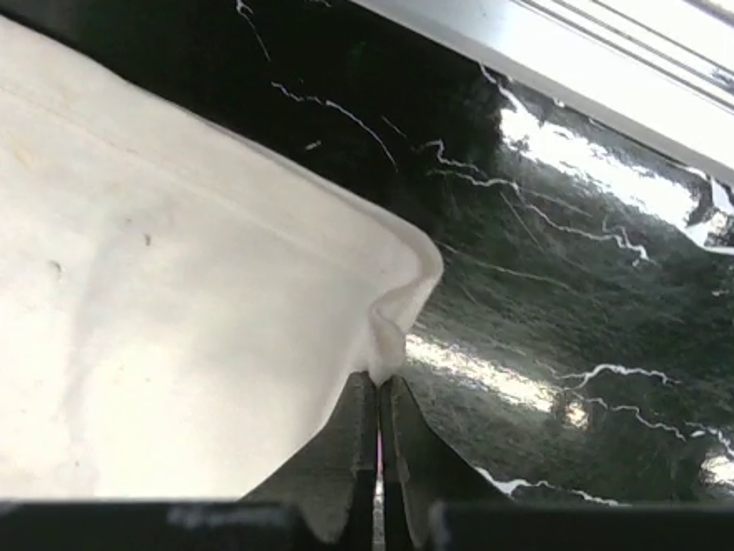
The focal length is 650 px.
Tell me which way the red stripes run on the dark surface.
The dark surface has no red stripes; it has thin, pale, irregular veins.
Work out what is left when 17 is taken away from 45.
Taking 17 away from 45 leaves 28.
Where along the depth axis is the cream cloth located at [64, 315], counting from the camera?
20.5 cm
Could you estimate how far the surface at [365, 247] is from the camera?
18.6 cm
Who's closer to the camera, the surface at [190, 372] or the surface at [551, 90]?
the surface at [551, 90]
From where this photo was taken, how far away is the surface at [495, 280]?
18.8 cm
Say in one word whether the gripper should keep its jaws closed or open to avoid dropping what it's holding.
Closed
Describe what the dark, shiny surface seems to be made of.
It seems to be made of polished stone such as marble, or something made to look like it.
